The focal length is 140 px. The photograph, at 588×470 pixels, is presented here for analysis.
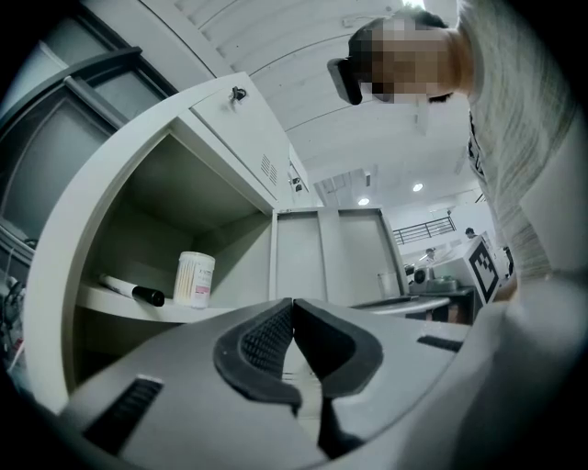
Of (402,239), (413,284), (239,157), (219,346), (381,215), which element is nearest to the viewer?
(219,346)

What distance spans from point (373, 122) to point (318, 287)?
7.036 ft

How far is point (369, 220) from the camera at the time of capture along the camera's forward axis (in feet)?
0.950

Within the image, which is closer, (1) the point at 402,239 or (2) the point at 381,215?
(2) the point at 381,215

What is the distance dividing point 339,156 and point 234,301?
83.34 inches

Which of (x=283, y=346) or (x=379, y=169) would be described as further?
(x=379, y=169)

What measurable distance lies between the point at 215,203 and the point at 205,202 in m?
0.026

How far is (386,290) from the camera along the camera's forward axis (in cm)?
22.1

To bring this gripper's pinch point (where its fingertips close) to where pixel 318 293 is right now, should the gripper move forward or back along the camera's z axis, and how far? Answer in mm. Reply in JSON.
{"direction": "forward", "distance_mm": 119}

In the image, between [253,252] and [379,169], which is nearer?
[253,252]

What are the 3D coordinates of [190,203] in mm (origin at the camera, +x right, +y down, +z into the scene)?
(-263, -80, 302)

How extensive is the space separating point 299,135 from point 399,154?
1529 mm

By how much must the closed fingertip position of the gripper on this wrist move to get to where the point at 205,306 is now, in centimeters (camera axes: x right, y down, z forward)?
(-13.5, 5.0, 5.7)

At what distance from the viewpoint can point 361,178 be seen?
3.687 m

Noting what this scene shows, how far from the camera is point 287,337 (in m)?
0.095

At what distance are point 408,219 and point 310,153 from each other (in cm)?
426.0

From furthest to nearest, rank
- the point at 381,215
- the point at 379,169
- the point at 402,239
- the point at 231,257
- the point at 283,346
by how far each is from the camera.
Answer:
the point at 402,239 → the point at 379,169 → the point at 231,257 → the point at 381,215 → the point at 283,346

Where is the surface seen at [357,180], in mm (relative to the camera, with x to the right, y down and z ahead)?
(1896, -1618, 3753)

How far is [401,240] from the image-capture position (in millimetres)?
4425

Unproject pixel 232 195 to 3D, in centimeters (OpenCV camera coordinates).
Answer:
(-13.7, -8.8, 29.2)

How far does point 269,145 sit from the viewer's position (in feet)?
1.171

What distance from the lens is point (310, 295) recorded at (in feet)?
0.755

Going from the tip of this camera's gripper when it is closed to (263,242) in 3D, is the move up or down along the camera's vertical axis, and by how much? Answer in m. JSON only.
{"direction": "up", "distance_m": 0.035}

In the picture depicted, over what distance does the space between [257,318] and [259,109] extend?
523 millimetres

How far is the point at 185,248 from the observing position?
44.6cm

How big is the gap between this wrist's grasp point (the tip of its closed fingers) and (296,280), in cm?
14.1

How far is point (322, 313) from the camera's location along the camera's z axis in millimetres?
82
